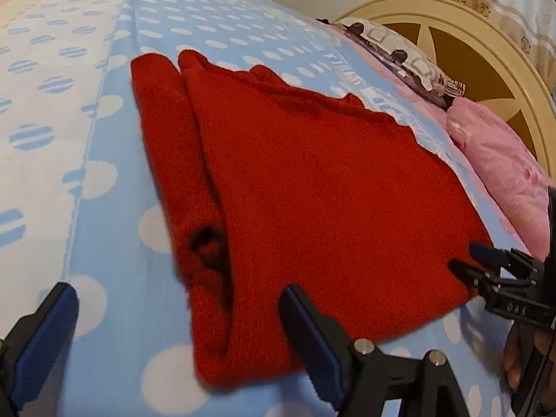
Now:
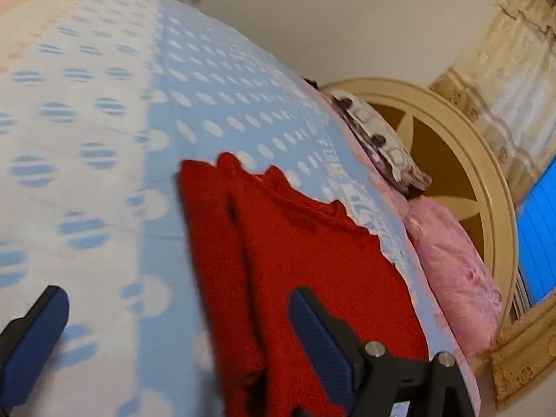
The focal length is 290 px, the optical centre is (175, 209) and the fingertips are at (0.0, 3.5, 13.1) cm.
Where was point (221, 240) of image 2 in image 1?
[179, 121]
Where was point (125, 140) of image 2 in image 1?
[85, 69]
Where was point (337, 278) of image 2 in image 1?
[357, 158]
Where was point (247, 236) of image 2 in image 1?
[208, 113]
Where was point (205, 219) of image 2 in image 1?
[158, 103]
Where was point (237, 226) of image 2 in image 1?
[197, 107]
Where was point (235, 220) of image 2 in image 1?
[195, 101]
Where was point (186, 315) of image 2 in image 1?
[135, 192]
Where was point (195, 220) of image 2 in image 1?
[146, 105]
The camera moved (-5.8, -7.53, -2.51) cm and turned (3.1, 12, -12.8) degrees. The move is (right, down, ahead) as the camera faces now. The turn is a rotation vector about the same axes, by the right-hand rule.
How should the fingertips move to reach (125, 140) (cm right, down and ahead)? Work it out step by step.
Match in image 1: (85, 69)
Lens distortion: too large to triangulate
Estimated depth ≈ 24.6 cm
Right of the camera ≈ -4.4 cm
Down from the camera ≈ -6.0 cm
Offset = (right, down, depth) - fingertips = (-4.4, -6.0, 24.6) - (0.0, 3.5, 13.1) = (-4.4, -9.5, 11.5) cm
If I closed now, would that point be between the fingertips? no
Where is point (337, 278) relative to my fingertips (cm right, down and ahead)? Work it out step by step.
Match in image 1: (357, 158)
Lens distortion: too large to triangulate
Estimated depth ≈ 27.3 cm
Right of the camera ≈ 17.6 cm
Down from the camera ≈ 7.5 cm
Offset = (right, down, depth) - fingertips = (17.6, 7.5, 27.3) - (0.0, 3.5, 13.1) = (17.6, 4.0, 14.2) cm
If I closed now, would that point be between the fingertips? no
